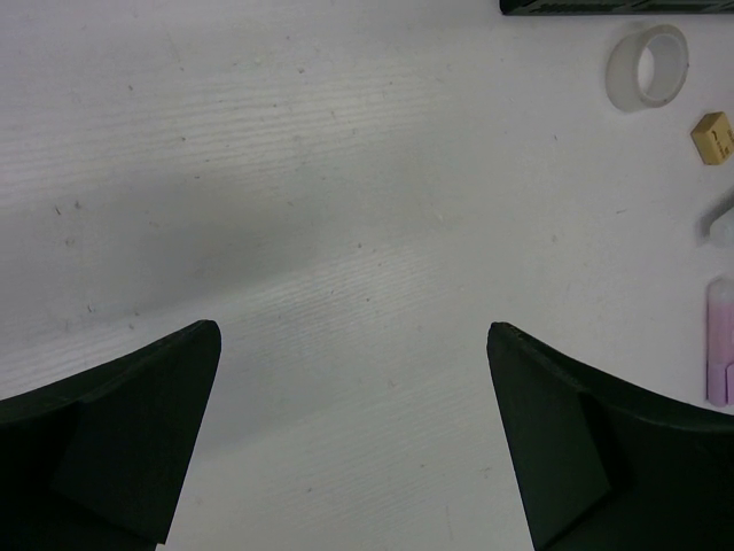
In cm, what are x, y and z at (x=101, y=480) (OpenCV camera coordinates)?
(-5.2, 3.8, 8.6)

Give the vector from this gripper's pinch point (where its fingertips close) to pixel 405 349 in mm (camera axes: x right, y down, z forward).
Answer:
(27, 24, 118)

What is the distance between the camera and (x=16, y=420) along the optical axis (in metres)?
0.07

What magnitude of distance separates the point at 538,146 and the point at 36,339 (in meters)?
0.28

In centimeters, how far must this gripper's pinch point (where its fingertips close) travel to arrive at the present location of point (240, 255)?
9.6

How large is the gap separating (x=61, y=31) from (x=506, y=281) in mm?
257

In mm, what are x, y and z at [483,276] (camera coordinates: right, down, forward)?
(70, -3, 279)

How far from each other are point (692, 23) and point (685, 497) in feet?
1.20

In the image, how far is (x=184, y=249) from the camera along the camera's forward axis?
0.21 meters

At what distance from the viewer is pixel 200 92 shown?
0.20 m

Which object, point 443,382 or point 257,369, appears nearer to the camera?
point 257,369

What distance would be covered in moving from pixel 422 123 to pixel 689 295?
0.920 feet

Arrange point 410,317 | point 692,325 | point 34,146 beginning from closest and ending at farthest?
point 34,146
point 410,317
point 692,325

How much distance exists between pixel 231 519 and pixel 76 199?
18.4 cm

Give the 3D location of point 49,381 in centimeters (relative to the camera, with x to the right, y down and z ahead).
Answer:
(-14.4, 4.5, 19.9)

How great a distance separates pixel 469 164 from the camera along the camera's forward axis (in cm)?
25.9

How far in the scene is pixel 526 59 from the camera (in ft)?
0.85

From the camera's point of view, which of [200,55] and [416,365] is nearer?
[200,55]

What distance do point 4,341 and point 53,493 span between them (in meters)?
0.16

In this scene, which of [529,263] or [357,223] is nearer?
[357,223]

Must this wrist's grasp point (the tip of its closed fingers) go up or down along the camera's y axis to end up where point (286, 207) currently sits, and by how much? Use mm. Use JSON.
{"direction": "up", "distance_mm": 53}

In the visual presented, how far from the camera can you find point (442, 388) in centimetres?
28.5

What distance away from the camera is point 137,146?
193mm

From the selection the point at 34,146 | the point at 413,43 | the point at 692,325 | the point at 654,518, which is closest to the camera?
the point at 654,518

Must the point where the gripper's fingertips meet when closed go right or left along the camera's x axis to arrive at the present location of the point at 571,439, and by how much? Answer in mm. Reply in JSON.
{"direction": "right", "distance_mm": 46}

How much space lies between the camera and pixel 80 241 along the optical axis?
19.3 cm

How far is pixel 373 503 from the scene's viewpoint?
0.929ft
